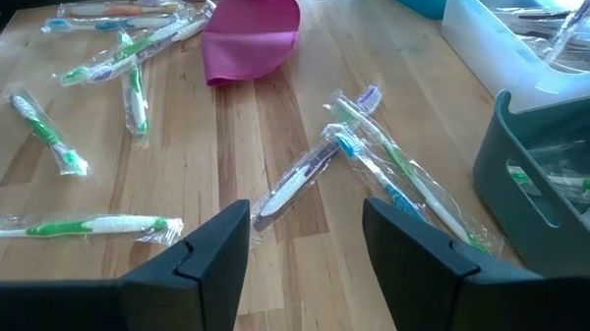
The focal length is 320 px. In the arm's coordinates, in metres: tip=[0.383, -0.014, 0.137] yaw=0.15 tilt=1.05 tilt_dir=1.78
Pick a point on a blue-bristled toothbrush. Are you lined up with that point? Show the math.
Blue-bristled toothbrush: at (350, 144)
Going straight down, the gripper lands at: (318, 310)
Gap right in the image ≈ 0.037 m
Gap up in the image ≈ 0.130 m
Image right, in the arm's axes = (cos(yaw), sin(yaw)) = (cos(0.15), sin(0.15)) = (0.989, 0.149)
Image up, in the arm's axes = (-sin(yaw), cos(yaw)) = (-0.149, 0.989)
Move = gap right × image right + gap up × image up = 0.037 × (0.989, 0.149) + 0.130 × (-0.149, 0.989) = (0.017, 0.134) m
New position = tip + move = (0.383, -0.014) + (0.017, 0.134) = (0.400, 0.120) m
Distance to move = √(0.017² + 0.134²) = 0.135 m
Lined up (within 0.02 m)? 0.135 ≥ 0.02, so no
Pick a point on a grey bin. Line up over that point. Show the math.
Grey bin: at (538, 219)
Going straight down, the gripper lands at: (318, 310)
Gap right in the image ≈ 0.139 m
Gap up in the image ≈ 0.039 m
Image right, in the arm's axes = (cos(yaw), sin(yaw)) = (cos(0.15), sin(0.15)) = (0.989, 0.149)
Image up, in the arm's axes = (-sin(yaw), cos(yaw)) = (-0.149, 0.989)
Move = gap right × image right + gap up × image up = 0.139 × (0.989, 0.149) + 0.039 × (-0.149, 0.989) = (0.132, 0.059) m
New position = tip + move = (0.383, -0.014) + (0.132, 0.059) = (0.515, 0.045) m
Distance to move = √(0.132² + 0.059²) = 0.145 m
Lined up before the move (within 0.02 m)? 0.145 ≥ 0.02, so no
